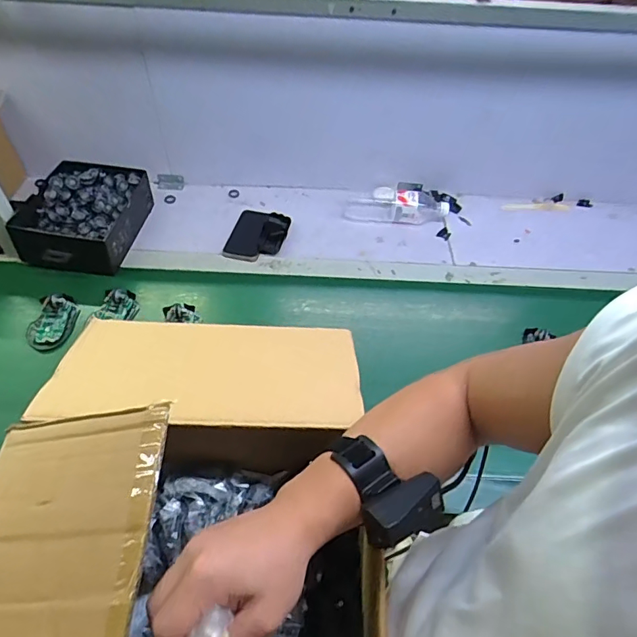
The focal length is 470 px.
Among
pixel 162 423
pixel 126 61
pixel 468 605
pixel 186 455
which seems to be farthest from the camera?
pixel 126 61

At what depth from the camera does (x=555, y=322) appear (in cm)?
85.9

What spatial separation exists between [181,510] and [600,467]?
0.405 meters

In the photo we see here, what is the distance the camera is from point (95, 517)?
371mm

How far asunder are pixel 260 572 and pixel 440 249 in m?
0.796

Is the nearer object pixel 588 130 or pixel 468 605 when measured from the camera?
pixel 468 605

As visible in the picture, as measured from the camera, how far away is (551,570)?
0.253 metres

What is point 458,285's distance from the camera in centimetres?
93.9

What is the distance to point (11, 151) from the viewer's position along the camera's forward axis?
1034mm

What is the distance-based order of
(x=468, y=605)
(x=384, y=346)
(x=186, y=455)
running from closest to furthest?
(x=468, y=605) < (x=186, y=455) < (x=384, y=346)

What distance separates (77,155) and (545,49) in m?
0.982

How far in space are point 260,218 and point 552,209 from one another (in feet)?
2.152

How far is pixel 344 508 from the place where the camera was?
370 mm

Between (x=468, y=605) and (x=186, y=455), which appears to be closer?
(x=468, y=605)

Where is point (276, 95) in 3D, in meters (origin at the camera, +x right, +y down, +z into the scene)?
(-0.088, -0.461, 0.979)

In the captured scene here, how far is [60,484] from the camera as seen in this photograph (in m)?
0.397

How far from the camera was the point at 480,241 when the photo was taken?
3.281ft

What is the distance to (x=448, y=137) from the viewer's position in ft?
3.249

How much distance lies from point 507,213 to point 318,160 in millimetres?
438

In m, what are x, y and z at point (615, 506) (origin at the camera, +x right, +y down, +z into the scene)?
(0.149, 0.094, 0.238)

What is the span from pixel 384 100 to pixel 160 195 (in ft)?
1.765

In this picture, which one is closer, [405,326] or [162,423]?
[162,423]

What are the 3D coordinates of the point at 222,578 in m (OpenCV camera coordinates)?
(-0.065, 0.175, 0.320)
